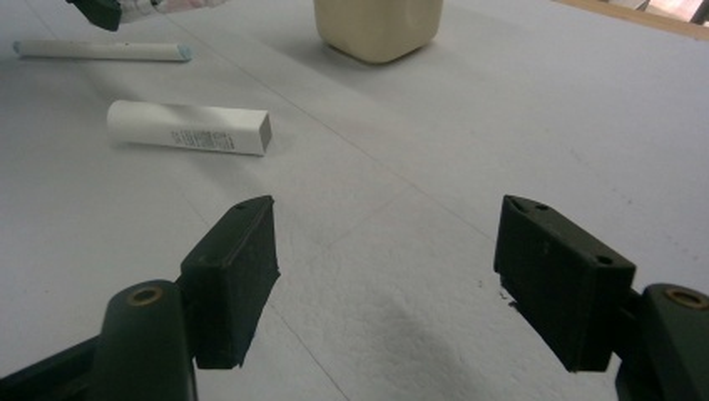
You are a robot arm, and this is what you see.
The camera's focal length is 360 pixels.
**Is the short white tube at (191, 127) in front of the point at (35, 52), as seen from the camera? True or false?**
True

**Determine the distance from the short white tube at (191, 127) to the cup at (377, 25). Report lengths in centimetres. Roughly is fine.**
Roughly 14 cm.

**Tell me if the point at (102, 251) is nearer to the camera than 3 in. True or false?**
False

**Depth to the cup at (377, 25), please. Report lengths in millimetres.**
Around 246 mm.

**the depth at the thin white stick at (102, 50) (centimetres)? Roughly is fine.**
Looks like 29 cm.

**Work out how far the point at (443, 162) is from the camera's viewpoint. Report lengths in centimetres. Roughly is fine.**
Approximately 20 cm.

